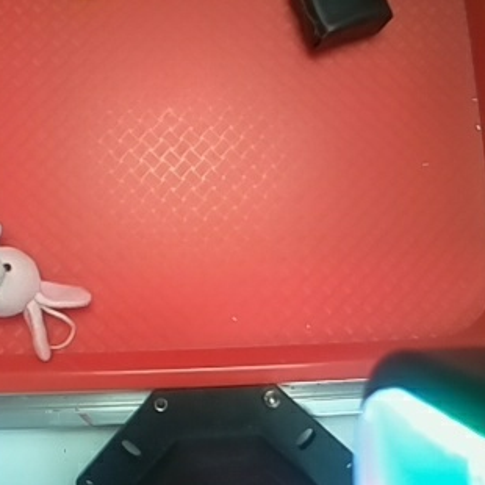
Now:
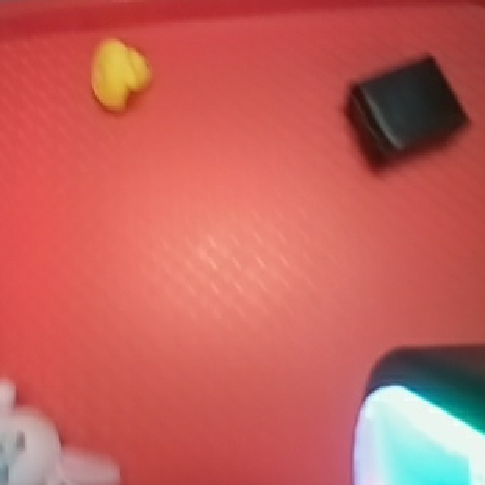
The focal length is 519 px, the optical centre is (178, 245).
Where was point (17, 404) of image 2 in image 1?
[2, 244]
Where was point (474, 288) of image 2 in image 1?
[387, 156]
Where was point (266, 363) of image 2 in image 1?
[214, 213]
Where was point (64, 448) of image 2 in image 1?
[43, 281]
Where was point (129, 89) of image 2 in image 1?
out of view
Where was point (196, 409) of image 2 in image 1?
[154, 249]
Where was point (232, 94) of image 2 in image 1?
out of view
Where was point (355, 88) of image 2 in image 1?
out of view
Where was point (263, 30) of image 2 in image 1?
out of view
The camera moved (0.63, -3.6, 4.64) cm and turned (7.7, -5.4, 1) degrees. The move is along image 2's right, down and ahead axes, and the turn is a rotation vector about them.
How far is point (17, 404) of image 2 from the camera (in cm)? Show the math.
Match in image 1: (2, 244)
Lens distortion: small
With the camera's turn undone = (2, 244) rotated by (-7.7, 5.4, -1) degrees = (54, 316)
Disparity in y = 316 - 404 = -88 px
Pixels from centre = 316 - 245 = 71 px
Depth = (focal length * move down - pixels from centre * move ahead) / disparity = (519 * (-3.6) - 71 * 4.64) / (-88) = (-1868.4 - 329.44) / (-88) = -2197.84 / (-88) = 25.0 cm
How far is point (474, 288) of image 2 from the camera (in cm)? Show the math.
Match in image 1: (387, 156)
Lens distortion: too large to triangulate
Depth by eye ~ 24.8 cm
